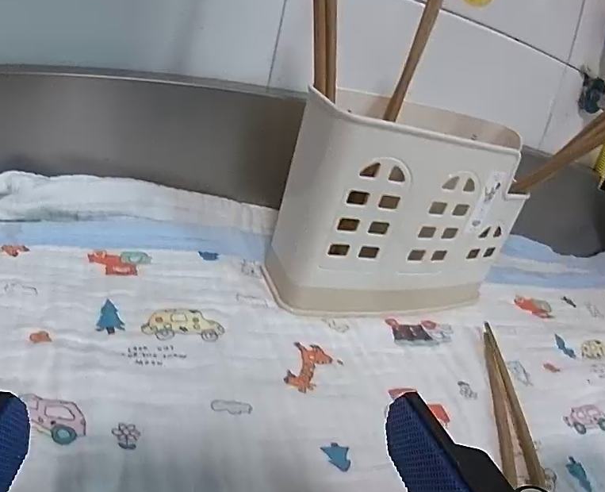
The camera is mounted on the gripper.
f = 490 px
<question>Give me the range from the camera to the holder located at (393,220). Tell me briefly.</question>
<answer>31.5cm or so.</answer>
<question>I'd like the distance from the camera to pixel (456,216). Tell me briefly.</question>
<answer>33.2cm from the camera.</answer>
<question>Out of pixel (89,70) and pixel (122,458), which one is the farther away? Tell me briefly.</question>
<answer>Pixel (89,70) is further.</answer>
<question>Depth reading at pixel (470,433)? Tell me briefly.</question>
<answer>Estimated at 27.9cm.</answer>
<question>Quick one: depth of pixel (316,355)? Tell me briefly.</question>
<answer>Roughly 30.3cm from the viewpoint.</answer>
